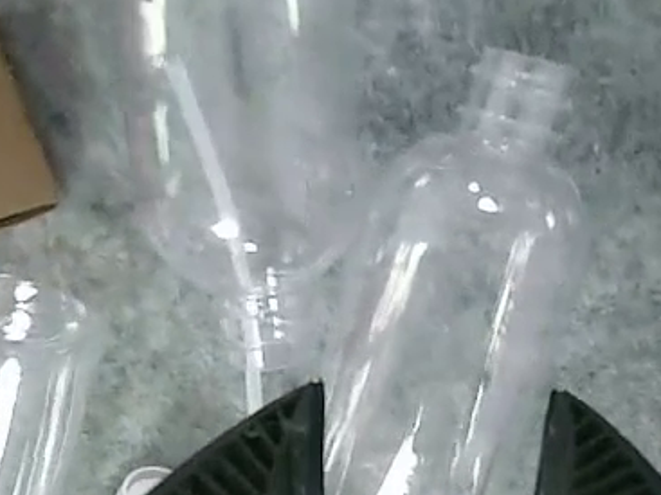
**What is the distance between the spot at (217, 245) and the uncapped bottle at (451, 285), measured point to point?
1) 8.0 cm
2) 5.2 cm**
2) 5.2 cm

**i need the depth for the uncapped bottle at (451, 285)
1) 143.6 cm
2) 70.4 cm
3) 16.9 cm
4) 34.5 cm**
3) 16.9 cm

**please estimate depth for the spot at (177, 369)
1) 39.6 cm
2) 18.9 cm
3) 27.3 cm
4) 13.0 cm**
2) 18.9 cm

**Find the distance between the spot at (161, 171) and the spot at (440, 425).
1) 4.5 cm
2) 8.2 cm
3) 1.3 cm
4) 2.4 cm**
2) 8.2 cm

